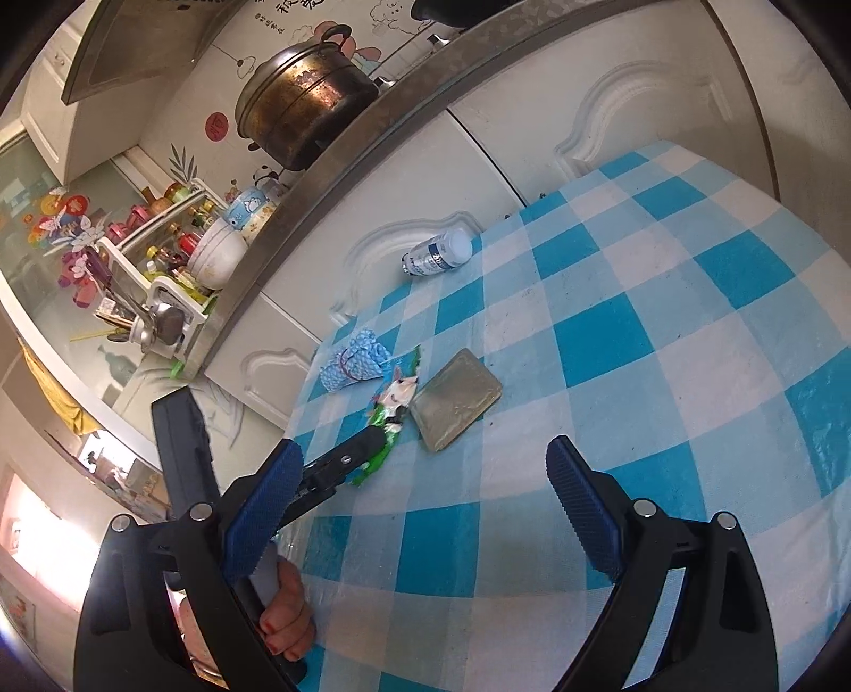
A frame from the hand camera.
| true width of the small bottle located at (447, 250) (mm) | 41 |
